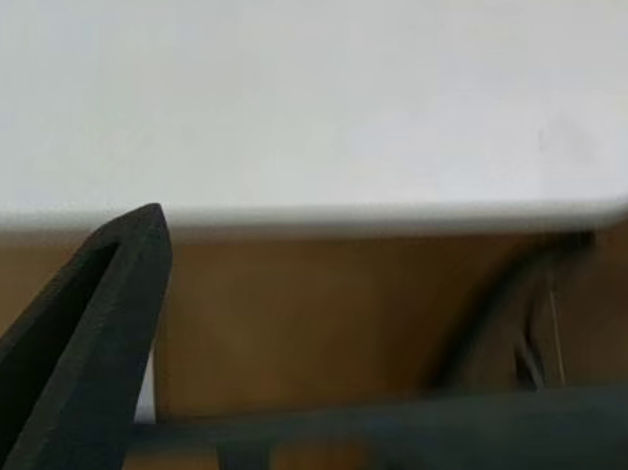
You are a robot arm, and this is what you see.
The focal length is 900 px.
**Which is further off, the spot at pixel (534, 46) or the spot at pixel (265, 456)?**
spot at pixel (534, 46)

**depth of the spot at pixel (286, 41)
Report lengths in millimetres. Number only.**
351

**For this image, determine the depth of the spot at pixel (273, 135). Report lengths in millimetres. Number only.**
338

